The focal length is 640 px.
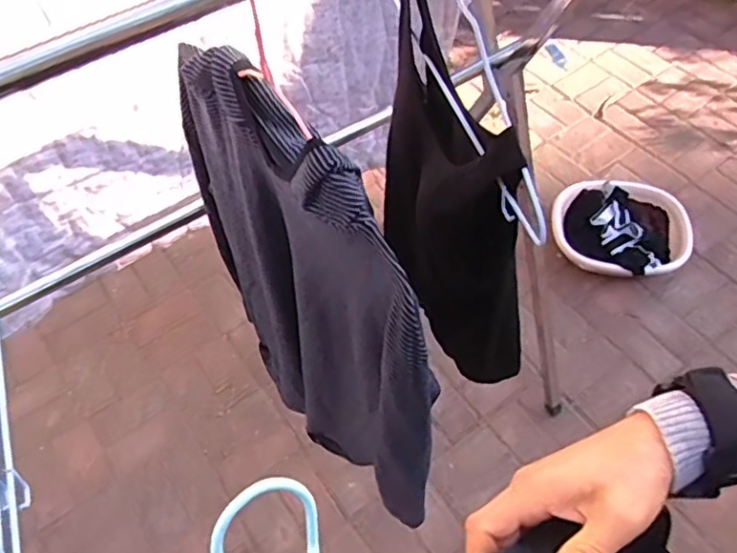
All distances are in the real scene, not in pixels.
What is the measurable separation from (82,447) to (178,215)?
0.680m

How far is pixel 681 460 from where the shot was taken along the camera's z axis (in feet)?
1.128

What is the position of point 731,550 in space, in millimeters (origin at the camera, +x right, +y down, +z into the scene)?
(756, 571, 1330)

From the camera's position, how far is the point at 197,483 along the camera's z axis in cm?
145.5

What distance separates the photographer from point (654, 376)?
1497 mm

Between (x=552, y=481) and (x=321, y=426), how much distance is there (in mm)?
764

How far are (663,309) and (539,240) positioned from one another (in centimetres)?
117.6

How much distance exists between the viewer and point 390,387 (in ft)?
2.171

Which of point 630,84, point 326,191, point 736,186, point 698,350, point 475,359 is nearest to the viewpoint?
point 326,191

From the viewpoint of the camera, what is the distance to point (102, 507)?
4.676ft

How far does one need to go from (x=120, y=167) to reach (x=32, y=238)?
0.178m

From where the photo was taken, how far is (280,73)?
107.3cm

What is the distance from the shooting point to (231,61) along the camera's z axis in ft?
1.942

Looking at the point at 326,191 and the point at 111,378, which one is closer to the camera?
the point at 326,191

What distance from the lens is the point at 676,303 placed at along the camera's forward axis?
5.193ft

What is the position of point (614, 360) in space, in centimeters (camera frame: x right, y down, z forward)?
(58.7, 20.2, 152.7)

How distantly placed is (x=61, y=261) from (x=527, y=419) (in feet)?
3.387

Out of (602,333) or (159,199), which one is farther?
(602,333)

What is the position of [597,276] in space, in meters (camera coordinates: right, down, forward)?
(0.584, 0.001, 1.634)

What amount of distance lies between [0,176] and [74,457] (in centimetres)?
80.2

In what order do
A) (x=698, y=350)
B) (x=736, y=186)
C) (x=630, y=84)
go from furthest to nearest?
(x=630, y=84) > (x=736, y=186) > (x=698, y=350)

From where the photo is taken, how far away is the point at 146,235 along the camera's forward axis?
1179 millimetres

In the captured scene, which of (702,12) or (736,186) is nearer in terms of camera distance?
(736,186)
